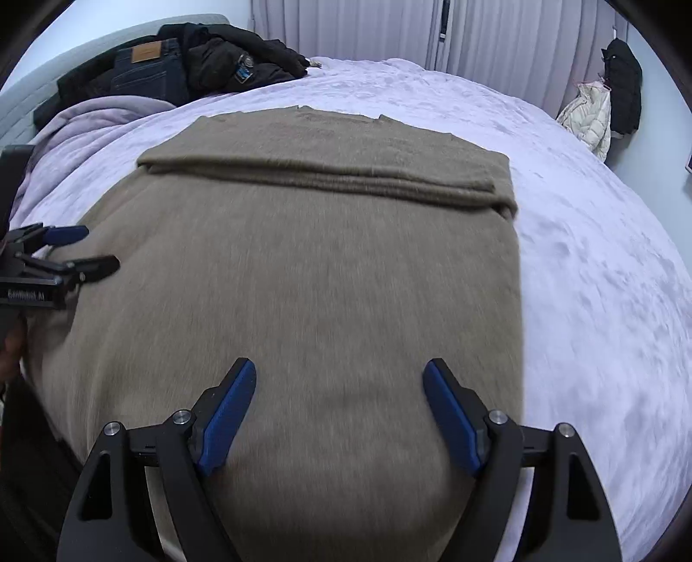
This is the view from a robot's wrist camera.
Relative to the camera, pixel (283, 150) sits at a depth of 0.193 meters.
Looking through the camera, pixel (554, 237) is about 0.162 meters away.
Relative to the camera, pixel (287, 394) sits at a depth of 0.096 meters.
